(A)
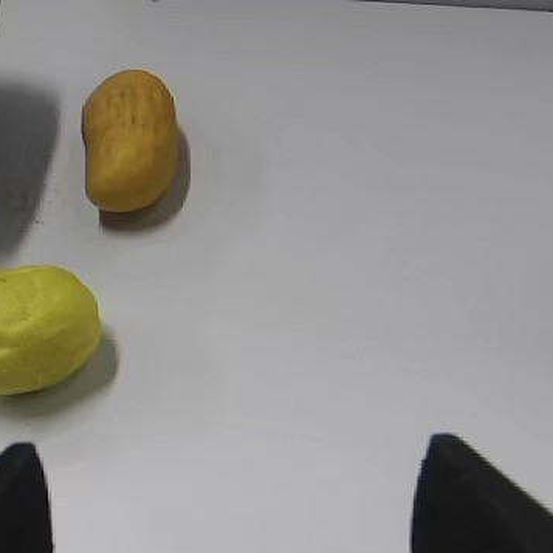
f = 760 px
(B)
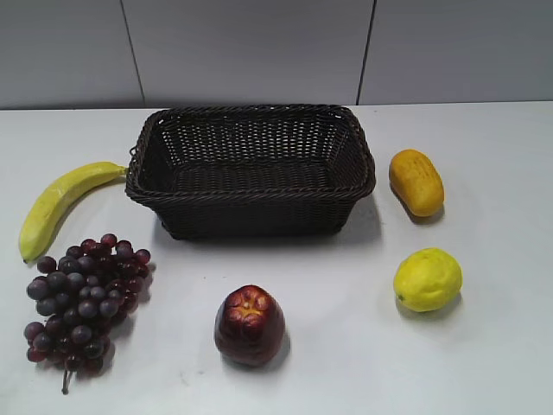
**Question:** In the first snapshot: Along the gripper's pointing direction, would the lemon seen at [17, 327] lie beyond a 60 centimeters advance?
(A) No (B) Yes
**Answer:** A

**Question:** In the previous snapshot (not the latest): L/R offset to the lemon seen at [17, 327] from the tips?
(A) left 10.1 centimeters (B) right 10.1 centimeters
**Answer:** A

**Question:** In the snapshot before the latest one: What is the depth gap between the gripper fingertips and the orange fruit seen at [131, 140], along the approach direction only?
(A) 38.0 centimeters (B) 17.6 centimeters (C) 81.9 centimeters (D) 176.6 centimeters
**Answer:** A

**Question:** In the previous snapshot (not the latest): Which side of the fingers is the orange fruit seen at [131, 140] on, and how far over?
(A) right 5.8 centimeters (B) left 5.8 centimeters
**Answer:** B

